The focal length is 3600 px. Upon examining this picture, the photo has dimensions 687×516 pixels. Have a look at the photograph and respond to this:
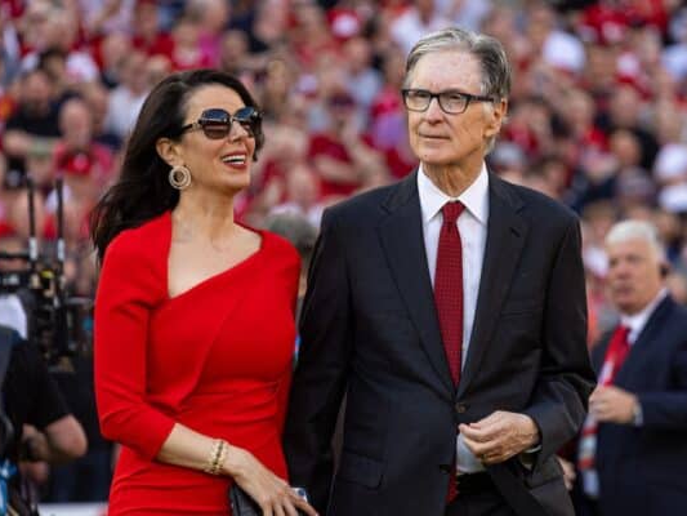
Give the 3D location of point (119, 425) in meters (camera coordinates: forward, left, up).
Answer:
(9.77, 0.61, -0.45)

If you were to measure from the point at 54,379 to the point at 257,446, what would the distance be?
3419 mm

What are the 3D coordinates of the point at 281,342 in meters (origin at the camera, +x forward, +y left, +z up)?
(10.16, 0.17, -0.24)

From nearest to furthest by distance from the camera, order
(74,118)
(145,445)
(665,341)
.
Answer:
(145,445)
(665,341)
(74,118)

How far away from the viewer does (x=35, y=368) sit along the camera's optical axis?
12174mm

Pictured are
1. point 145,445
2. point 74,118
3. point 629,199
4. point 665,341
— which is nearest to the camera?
point 145,445

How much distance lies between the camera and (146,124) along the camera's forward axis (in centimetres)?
1067

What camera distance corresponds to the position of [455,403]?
1024 cm

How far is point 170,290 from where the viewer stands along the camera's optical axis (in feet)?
32.9

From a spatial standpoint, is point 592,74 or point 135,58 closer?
point 135,58

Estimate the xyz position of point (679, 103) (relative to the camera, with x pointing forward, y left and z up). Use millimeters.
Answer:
(36055, -3371, 1544)

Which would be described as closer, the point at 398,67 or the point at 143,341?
the point at 143,341

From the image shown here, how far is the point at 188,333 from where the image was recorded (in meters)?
9.92

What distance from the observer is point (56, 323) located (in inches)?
538

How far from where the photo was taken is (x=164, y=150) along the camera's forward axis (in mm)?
10673

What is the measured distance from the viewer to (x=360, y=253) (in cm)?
1056

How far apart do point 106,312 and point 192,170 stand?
87cm

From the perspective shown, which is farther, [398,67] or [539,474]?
[398,67]

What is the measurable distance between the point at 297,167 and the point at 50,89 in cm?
205

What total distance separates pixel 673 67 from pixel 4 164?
13.7 meters

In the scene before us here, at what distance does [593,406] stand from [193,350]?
207 inches

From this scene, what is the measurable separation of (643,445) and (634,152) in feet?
58.6

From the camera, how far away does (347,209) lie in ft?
35.1
